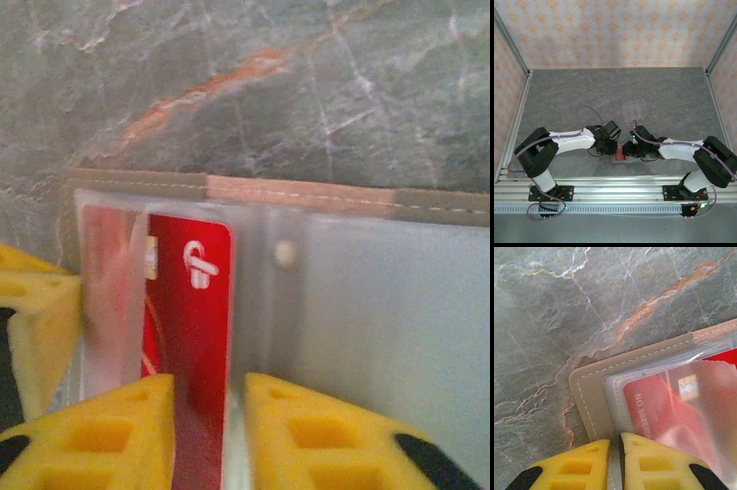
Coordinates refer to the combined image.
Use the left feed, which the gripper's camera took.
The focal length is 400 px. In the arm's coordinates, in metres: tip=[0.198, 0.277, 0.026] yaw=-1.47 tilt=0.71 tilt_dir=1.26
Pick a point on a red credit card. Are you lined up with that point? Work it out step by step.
Red credit card: at (188, 306)
Going straight down, the gripper lands at: (212, 389)
Offset right in the picture ≈ -0.008 m
Offset up in the picture ≈ 0.020 m
Picture right, in the arm's axes = (cos(yaw), sin(yaw)) = (cos(-1.47), sin(-1.47)) = (0.101, -0.995)
Picture up, in the arm's axes = (-sin(yaw), cos(yaw)) = (0.995, 0.101)
Move = offset right × picture right + offset up × picture up = -0.008 × (0.101, -0.995) + 0.020 × (0.995, 0.101) = (0.019, 0.010) m
New position = tip + move = (0.198, 0.277) + (0.019, 0.010) = (0.217, 0.287) m
Length of the move = √(0.019² + 0.010²) = 0.021 m
Lined up (within 0.02 m)? 0.021 ≥ 0.02, so no
